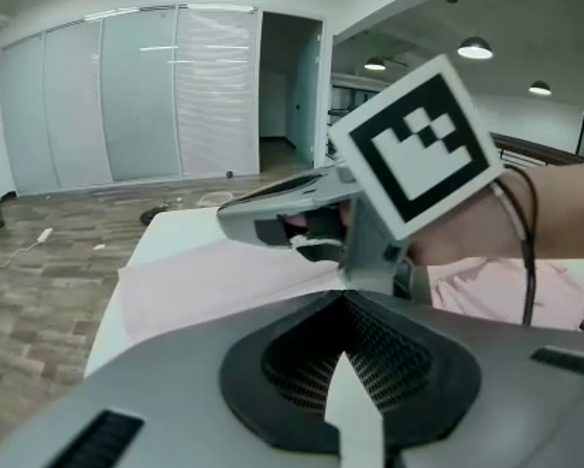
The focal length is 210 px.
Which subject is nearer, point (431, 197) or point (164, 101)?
point (431, 197)

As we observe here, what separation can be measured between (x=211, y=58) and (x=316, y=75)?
1387 mm

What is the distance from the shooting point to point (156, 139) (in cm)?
248.0

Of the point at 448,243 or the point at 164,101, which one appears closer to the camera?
the point at 448,243

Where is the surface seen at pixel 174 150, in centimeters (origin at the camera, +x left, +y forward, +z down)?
(162.6, 264.2, -104.3)

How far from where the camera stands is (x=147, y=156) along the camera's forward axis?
2.589 metres

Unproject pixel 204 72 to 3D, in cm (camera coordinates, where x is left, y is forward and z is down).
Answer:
(117.6, 210.9, -187.5)

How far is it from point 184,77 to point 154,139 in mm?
890

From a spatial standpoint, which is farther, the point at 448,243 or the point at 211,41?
the point at 211,41

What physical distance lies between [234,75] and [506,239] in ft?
9.879

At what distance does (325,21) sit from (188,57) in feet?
5.860

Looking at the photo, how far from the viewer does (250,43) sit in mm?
1968

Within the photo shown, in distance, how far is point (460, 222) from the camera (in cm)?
10.2

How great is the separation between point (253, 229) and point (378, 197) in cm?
9.3

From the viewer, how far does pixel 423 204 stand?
0.086 meters

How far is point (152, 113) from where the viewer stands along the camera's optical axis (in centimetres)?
226.8

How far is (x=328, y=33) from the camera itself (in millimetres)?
1943

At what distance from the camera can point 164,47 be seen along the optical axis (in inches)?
70.67

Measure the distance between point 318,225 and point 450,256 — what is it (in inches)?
3.59

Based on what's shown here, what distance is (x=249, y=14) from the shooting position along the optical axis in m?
1.728

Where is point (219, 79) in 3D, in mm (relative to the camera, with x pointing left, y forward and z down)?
(988, 2202, -1836)
